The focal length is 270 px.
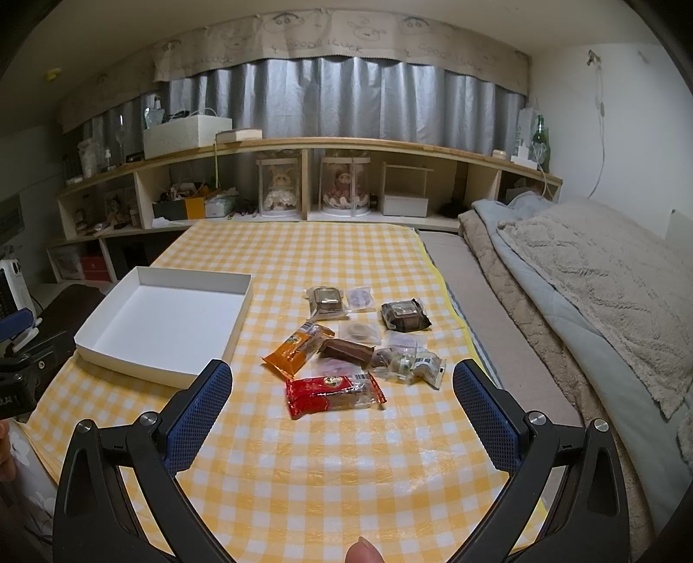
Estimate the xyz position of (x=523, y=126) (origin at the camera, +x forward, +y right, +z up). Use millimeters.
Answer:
(857, 852, 735)

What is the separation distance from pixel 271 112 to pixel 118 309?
951mm

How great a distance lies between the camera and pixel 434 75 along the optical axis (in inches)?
33.22

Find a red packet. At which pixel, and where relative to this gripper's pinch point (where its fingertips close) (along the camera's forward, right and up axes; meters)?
(334, 392), offset (0.208, -0.010, -0.109)

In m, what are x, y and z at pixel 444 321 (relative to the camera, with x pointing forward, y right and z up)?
(0.504, 0.207, -0.076)

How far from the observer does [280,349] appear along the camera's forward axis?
412 millimetres

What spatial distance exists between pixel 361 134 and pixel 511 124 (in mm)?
762

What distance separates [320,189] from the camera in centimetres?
96.7

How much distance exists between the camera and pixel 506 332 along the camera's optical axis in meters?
0.505

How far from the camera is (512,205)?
0.803m

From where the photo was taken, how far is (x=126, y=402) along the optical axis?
28.3cm

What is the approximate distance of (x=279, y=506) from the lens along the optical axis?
21.2 centimetres

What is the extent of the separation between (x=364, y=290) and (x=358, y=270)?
8.9 cm

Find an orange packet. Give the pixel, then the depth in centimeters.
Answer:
[299,349], 41.2 centimeters

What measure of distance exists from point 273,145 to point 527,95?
1251mm

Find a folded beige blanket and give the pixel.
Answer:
(607, 277)

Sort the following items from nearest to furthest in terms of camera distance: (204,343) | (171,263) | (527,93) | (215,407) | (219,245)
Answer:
(215,407) → (204,343) → (171,263) → (219,245) → (527,93)

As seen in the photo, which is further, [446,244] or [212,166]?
[212,166]

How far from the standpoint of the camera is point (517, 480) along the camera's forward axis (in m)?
0.043

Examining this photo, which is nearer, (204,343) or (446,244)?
(204,343)

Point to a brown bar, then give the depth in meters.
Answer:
[347, 349], 0.429 meters
